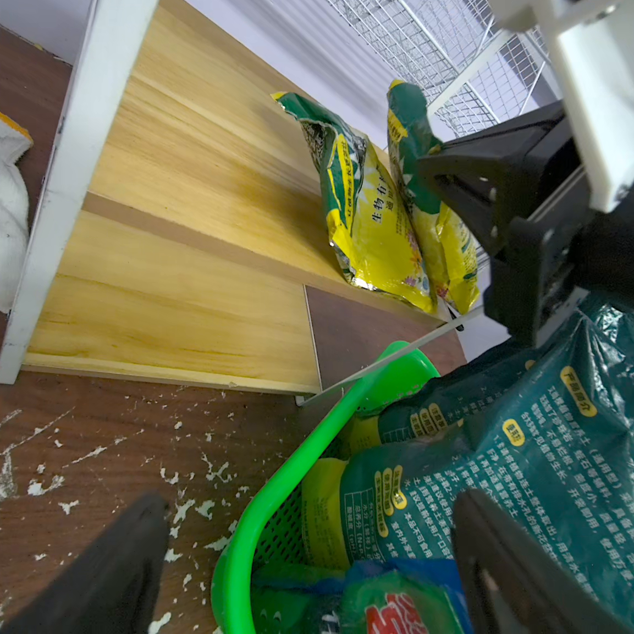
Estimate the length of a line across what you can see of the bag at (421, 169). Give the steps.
Actual span ≈ 17.2 cm
Opposite edges: (391, 85), (470, 308)
Span in the image = sqrt((470 - 391)^2 + (308 - 85)^2) = 237 px
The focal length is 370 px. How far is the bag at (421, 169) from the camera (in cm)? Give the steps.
Distance from the camera = focal length * actual span / span in the image = 370 * 17.2 / 237 = 26.9 cm
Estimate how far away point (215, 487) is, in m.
0.334
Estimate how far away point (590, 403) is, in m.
0.215
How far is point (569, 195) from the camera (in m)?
0.129
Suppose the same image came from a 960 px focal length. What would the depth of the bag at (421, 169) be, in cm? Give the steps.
Distance from the camera = focal length * actual span / span in the image = 960 * 17.2 / 237 = 69.7 cm
